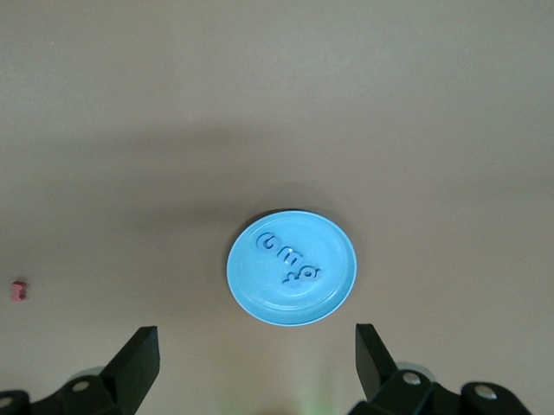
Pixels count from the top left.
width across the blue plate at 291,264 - 7.7 inches
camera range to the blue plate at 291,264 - 20.7 inches
